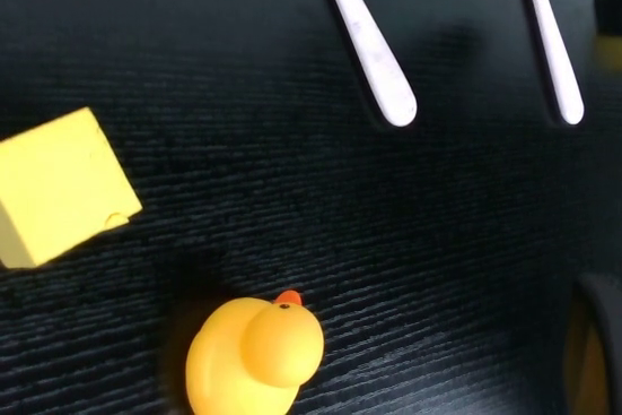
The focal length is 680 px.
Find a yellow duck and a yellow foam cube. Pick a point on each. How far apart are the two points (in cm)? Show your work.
Yellow duck: pixel (256, 349), depth ~ 25.3 cm
Yellow foam cube: pixel (66, 191), depth ~ 20.4 cm
Offset in the image plane ~ 7.9 cm
Depth offset = 25.3 - 20.4 = 4.9 cm
Straight-line distance = sqrt(offset in the image plane**2 + depth offset**2) = sqrt(7.9**2 + 4.9**2) = 9.3 cm
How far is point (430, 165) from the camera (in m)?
0.374
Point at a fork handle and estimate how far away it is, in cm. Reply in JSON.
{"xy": [566, 86], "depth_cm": 46.2}
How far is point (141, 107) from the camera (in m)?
0.277
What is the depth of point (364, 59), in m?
0.356
